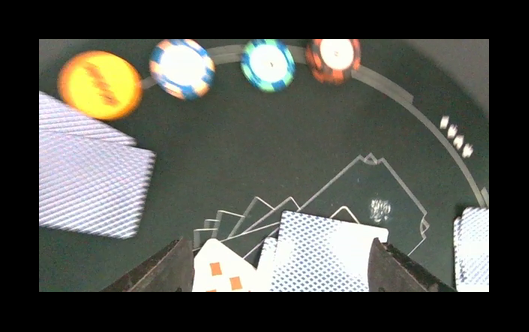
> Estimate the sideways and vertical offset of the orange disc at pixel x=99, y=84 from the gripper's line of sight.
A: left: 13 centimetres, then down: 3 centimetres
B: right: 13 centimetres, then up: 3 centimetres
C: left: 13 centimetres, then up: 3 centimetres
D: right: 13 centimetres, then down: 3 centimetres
C
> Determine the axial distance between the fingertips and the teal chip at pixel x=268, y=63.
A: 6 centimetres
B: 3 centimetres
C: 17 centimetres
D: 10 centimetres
C
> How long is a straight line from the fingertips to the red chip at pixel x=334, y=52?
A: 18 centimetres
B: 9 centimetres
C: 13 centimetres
A
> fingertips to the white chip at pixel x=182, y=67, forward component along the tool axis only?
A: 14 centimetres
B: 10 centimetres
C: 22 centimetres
A
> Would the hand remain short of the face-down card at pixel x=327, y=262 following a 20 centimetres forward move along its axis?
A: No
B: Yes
A
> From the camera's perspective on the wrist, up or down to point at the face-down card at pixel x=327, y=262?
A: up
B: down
B
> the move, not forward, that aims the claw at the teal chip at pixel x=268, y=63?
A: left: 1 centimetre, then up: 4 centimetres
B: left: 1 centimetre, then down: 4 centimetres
A
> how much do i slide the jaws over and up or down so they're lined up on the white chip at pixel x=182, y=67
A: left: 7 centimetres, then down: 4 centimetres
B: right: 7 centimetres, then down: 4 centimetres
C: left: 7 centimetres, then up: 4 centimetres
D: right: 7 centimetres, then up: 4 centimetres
C
